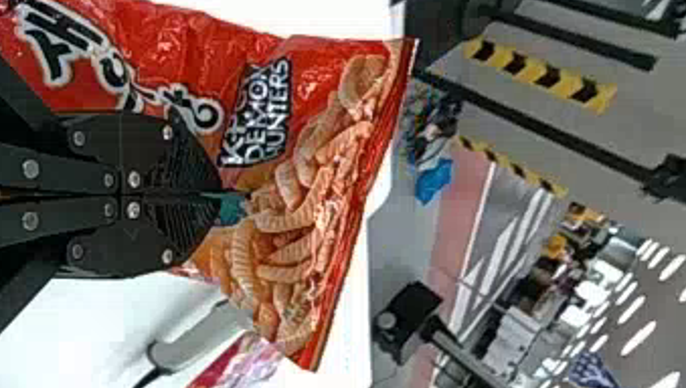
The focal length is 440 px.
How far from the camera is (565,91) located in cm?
211.5

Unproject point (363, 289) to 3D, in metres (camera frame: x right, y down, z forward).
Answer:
(0.051, 0.237, 1.080)

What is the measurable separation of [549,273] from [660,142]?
9215mm

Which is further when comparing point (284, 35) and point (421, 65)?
point (421, 65)

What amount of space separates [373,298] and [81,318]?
3.042 m

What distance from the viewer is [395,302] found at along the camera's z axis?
371.5cm

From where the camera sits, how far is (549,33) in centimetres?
202.8

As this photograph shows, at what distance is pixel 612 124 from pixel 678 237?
0.648m

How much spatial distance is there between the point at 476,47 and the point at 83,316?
2.385 meters

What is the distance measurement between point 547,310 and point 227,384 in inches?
428.31

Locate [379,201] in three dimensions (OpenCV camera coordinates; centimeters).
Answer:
(6.8, 1.3, 80.9)

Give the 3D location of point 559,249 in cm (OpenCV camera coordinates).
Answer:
(510.7, 131.5, 1013.7)

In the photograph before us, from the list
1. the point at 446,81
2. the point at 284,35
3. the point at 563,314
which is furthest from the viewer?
the point at 563,314

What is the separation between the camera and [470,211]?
390.8 centimetres

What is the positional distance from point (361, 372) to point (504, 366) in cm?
921.2

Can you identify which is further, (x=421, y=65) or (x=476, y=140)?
(x=476, y=140)

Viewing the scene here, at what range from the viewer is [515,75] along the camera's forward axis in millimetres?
2259

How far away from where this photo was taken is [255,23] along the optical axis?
0.415 meters

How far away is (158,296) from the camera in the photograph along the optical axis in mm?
506

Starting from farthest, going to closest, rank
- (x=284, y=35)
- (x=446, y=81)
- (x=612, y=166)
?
(x=446, y=81)
(x=612, y=166)
(x=284, y=35)

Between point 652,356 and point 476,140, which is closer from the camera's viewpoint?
point 476,140

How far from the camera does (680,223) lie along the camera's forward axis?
6.722 feet

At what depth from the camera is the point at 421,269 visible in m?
3.977
